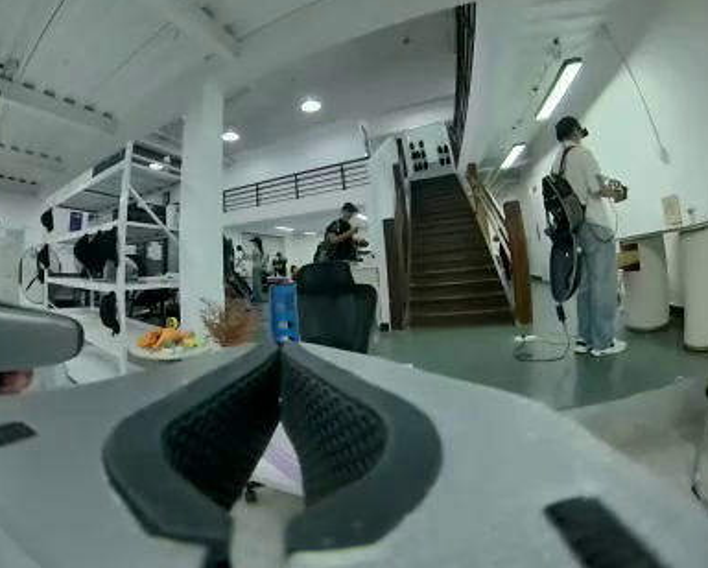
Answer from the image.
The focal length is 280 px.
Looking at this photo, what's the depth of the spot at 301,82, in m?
The spot at 301,82 sits about 5.831 m away.

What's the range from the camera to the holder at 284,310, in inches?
I'd say 36.0 in.

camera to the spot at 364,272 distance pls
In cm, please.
Estimated at 353.5 cm.

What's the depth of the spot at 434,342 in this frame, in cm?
Estimated at 277.9 cm.

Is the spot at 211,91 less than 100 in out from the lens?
Yes

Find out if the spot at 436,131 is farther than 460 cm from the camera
Yes

